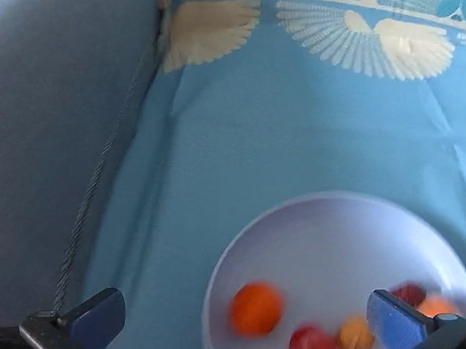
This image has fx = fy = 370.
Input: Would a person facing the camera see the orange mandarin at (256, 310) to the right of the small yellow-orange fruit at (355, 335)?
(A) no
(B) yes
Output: (B) yes
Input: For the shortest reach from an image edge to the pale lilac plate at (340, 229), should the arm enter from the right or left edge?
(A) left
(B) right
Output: (B) right
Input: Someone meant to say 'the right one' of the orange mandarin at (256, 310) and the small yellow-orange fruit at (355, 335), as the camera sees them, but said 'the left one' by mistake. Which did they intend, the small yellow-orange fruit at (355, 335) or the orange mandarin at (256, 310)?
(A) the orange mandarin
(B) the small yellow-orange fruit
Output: (B) the small yellow-orange fruit
